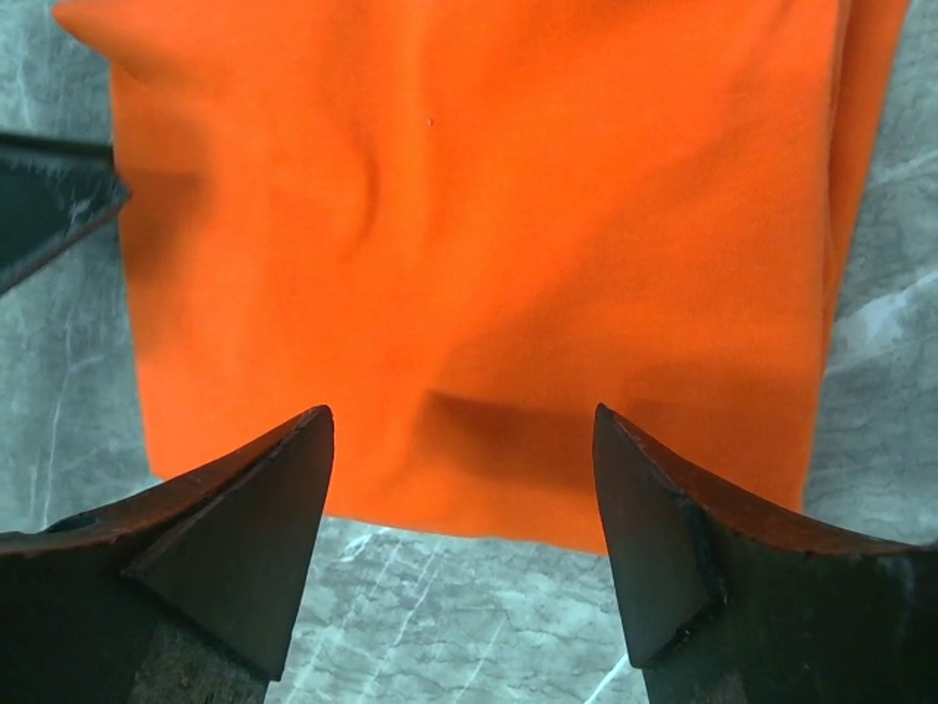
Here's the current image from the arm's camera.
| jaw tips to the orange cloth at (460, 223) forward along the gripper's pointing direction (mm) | 54 |
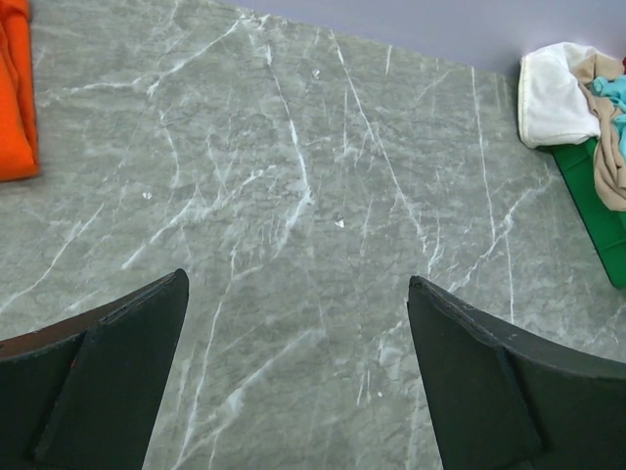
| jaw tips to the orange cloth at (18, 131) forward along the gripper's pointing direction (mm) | 151 |
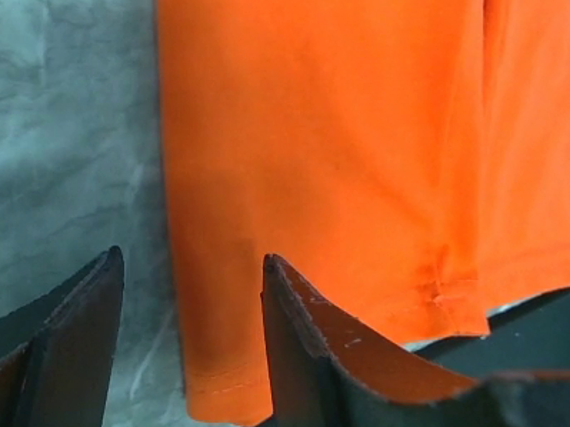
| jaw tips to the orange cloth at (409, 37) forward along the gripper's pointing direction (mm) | 68 |
